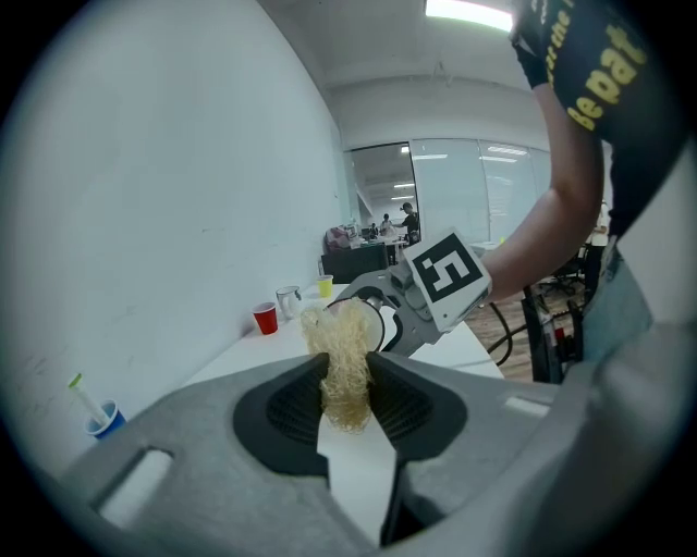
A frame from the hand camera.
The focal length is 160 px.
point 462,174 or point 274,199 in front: Point 274,199.
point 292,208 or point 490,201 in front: Point 292,208.
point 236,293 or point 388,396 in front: Point 388,396.
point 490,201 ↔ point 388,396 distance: 309.9cm.
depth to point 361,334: 10.8cm.
